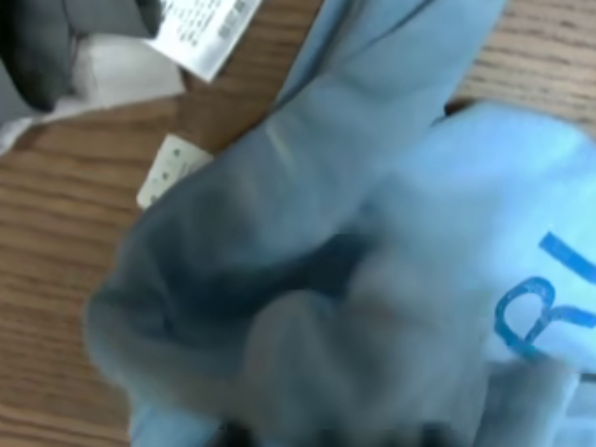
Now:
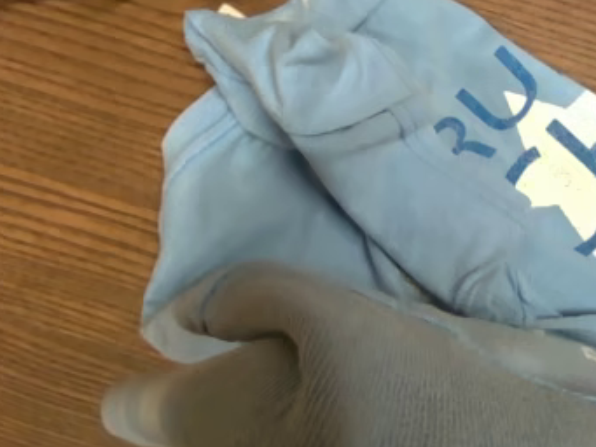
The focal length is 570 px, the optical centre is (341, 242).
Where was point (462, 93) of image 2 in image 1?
[548, 239]
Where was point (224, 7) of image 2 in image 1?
[169, 141]
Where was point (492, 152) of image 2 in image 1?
[595, 320]
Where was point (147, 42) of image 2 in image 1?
[68, 206]
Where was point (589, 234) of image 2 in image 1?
out of view
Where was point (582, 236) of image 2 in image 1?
out of view
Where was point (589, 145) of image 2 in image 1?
out of view
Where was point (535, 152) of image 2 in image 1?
out of view
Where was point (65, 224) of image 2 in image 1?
out of view
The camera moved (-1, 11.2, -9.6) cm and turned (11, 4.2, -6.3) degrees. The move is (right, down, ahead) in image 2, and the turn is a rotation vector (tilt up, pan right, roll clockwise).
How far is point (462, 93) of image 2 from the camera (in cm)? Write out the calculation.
In image 1: (548, 239)
Lens distortion: small
Without the rotation = (548, 239) rotated by (-11, -4.2, 6.3) degrees = (499, 369)
Shift in y = 369 - 93 = 276 px
Pixels from centre = 369 - 242 = 127 px
Depth = (focal length * move down - pixels from centre * move ahead) / shift = (570 * 11.2 - 127 * (-9.6)) / 276 = (6384 - (-1219.2)) / 276 = 7603.2 / 276 = 27.5 cm
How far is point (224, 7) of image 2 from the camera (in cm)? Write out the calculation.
In image 1: (169, 141)
Lens distortion: small
Without the rotation = (169, 141) rotated by (-11, -4.2, 6.3) degrees = (132, 230)
Shift in y = 230 - 7 = 223 px
Pixels from centre = 230 - 242 = -12 px
Depth = (focal length * move down - pixels from centre * move ahead) / shift = (570 * 11.2 - (-12) * (-9.6)) / 223 = (6384 - 115.2) / 223 = 6268.8 / 223 = 28.1 cm
